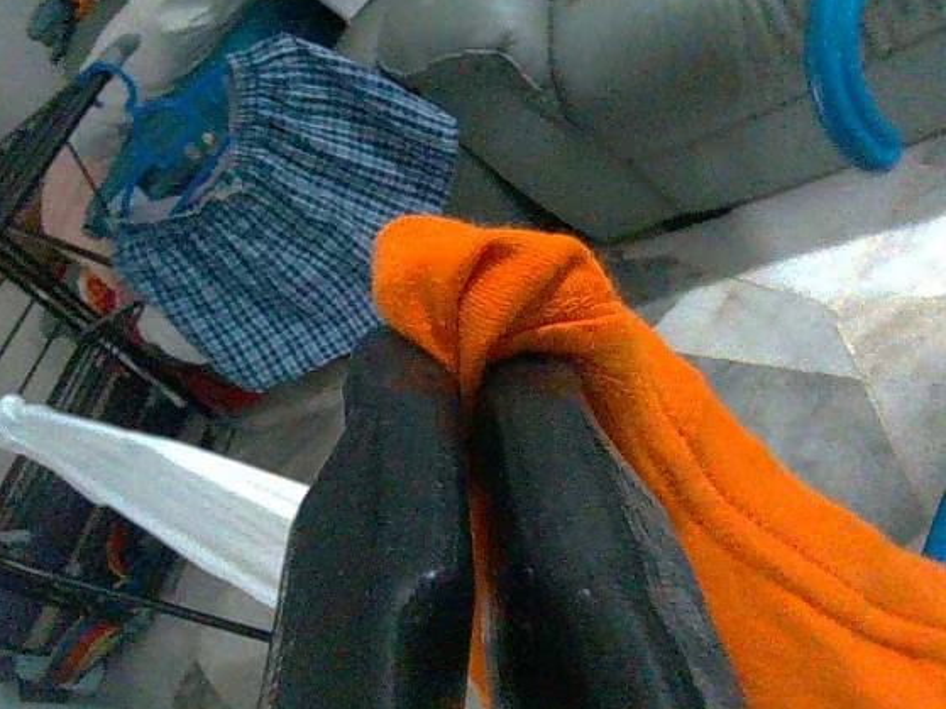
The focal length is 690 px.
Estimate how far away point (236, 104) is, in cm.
85.9
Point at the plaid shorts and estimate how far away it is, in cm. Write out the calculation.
Position in the image: (259, 271)
Opposite edges: (201, 349), (378, 73)
Apparent size = sqrt((378 - 201)**2 + (349 - 73)**2) = 328 px
Real size ~ 43.1 cm
Depth = focal length * real size / apparent size = 690 * 43.1 / 328 = 90.7 cm
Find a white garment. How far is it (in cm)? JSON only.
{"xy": [222, 511], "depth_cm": 69.4}
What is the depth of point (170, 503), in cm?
69.2
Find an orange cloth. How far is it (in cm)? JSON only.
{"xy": [828, 613], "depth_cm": 9.7}
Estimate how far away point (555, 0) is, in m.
0.90
